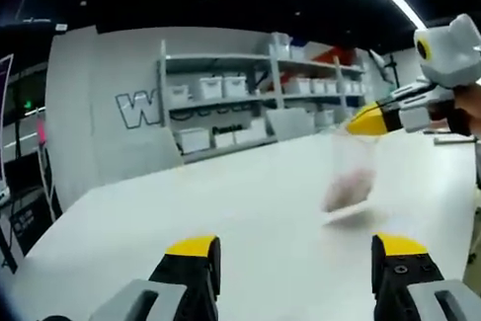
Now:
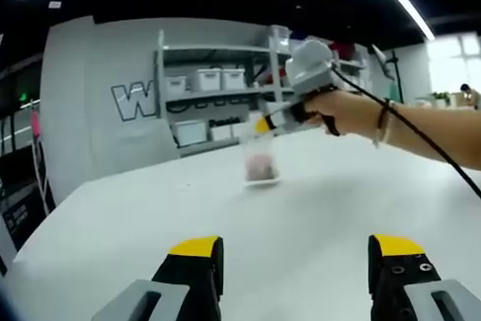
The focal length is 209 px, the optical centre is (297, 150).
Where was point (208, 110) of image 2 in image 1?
[211, 117]
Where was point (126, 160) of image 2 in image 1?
[130, 168]
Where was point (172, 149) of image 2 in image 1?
[176, 156]
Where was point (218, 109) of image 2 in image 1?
[221, 116]
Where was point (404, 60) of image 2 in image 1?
[403, 64]
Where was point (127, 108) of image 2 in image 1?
[132, 116]
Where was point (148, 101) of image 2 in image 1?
[152, 109]
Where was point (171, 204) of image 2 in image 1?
[182, 206]
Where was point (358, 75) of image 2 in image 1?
[359, 80]
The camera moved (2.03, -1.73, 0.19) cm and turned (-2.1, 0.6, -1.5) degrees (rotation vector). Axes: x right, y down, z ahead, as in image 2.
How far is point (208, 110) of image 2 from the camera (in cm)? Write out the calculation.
Match in image 1: (211, 117)
Lens distortion: too large to triangulate
Depth by eye: about 220.8 cm
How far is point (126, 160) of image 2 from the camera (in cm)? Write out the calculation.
Match in image 1: (130, 168)
Lens distortion: too large to triangulate
Depth by eye: about 147.2 cm
